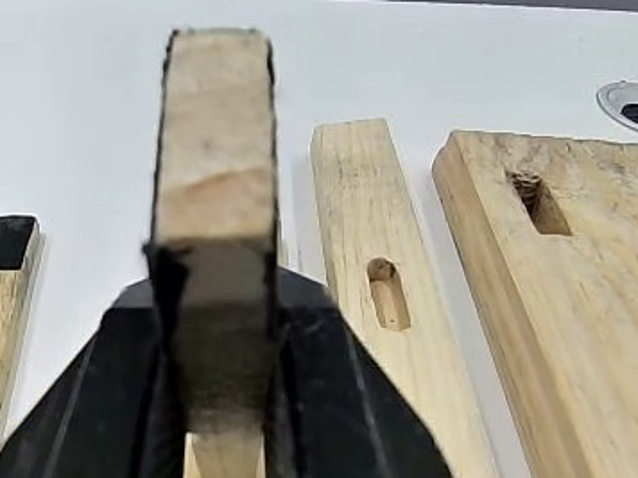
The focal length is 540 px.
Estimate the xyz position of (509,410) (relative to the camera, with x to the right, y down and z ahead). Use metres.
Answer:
(0.064, 0.059, 0.193)

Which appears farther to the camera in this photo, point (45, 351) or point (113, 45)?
point (113, 45)

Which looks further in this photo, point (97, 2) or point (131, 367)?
point (97, 2)

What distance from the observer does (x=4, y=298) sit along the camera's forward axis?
0.568ft

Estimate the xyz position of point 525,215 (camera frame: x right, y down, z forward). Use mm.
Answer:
(79, -9, 225)

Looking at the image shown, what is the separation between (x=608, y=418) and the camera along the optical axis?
16.6cm

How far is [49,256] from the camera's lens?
0.205 metres

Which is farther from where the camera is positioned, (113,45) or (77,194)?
(113,45)

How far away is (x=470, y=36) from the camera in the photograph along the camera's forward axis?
1.271ft

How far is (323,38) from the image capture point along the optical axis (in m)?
0.359

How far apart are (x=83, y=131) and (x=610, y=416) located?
0.806 ft

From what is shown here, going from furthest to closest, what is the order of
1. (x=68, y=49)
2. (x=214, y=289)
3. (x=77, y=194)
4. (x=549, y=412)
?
1. (x=68, y=49)
2. (x=77, y=194)
3. (x=549, y=412)
4. (x=214, y=289)

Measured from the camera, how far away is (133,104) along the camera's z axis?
0.283 meters

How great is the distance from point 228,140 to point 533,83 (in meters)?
0.334

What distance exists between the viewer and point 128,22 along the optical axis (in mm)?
343

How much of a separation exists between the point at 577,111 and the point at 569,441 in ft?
0.756

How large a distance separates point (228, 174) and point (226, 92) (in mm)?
13

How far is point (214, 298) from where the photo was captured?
6.0 centimetres

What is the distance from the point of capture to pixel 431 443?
0.207 feet

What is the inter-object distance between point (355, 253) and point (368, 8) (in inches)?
10.21

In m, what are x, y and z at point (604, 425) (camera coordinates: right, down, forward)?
(0.079, 0.053, 0.165)

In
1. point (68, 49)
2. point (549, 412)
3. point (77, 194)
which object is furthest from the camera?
point (68, 49)

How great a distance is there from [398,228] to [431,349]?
5.5 centimetres
